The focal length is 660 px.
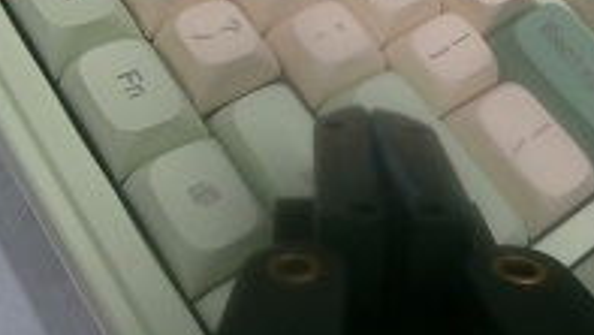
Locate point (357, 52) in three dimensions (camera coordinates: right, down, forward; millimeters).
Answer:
(11, -21, 121)

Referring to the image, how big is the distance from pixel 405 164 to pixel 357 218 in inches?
0.47

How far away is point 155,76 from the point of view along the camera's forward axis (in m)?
0.113

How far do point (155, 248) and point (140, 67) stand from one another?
3.1 cm

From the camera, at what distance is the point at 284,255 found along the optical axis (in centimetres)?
7.3

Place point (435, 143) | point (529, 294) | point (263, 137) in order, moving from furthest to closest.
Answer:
point (263, 137) → point (435, 143) → point (529, 294)

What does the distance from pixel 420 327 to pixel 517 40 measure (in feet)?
0.233

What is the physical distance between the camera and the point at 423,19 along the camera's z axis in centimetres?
13.0

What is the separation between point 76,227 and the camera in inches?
4.24

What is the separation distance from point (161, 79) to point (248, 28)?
0.063 feet

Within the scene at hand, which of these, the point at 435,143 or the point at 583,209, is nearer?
the point at 435,143

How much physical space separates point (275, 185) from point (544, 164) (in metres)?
0.049

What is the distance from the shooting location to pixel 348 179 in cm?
8.4

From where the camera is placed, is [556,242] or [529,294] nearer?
[529,294]

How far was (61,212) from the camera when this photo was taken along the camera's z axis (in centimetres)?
10.8

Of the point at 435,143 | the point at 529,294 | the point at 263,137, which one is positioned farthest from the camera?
the point at 263,137

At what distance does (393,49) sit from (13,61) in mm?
70

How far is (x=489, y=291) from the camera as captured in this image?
0.222ft

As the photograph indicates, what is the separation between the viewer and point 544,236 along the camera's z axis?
118mm

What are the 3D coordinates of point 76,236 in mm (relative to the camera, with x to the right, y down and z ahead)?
(-35, 11, 107)

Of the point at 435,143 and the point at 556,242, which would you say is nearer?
the point at 435,143

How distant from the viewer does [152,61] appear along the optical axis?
0.375 feet

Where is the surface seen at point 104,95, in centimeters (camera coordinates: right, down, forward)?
(-3.2, -1.2, 10.9)
